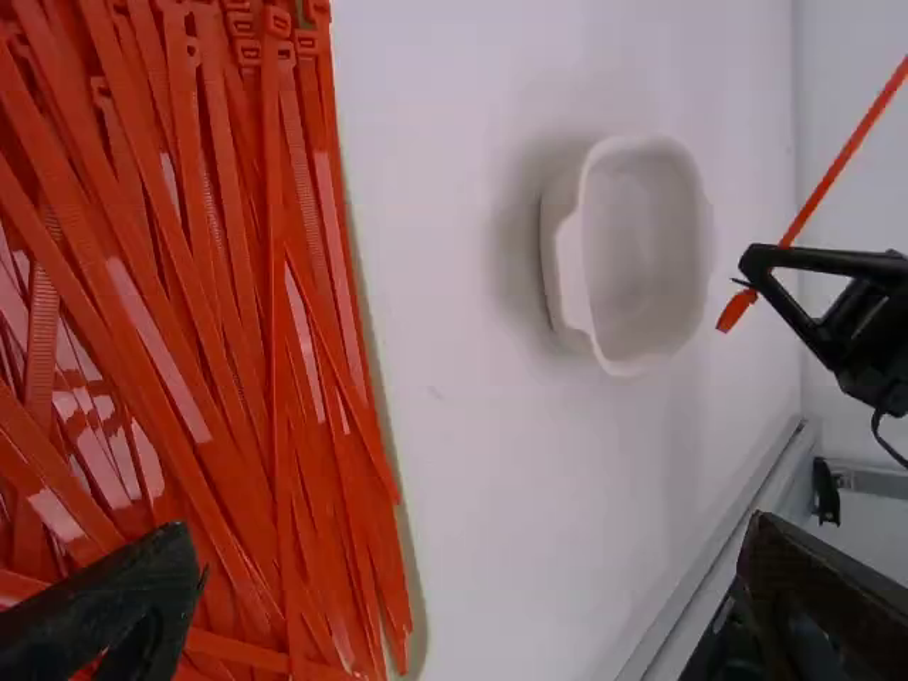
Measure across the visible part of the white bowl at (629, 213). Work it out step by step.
Physical span ≈ 14.6 cm
Edge pixels: (626, 138), (626, 375)
Span in the image = 375 - 138 = 237 px
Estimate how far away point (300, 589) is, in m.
0.21
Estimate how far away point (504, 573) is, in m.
0.32
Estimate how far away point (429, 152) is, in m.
0.27
